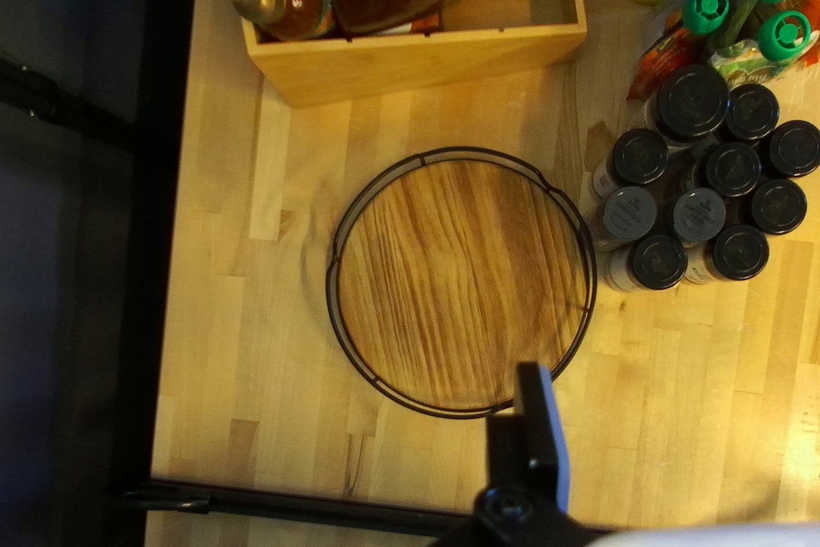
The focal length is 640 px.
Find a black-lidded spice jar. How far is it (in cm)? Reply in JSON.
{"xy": [632, 166], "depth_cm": 49.6}
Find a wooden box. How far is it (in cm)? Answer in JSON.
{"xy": [503, 36], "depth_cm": 51.8}
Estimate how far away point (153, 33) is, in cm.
78.9
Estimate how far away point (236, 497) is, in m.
0.609
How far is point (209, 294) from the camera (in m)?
0.616
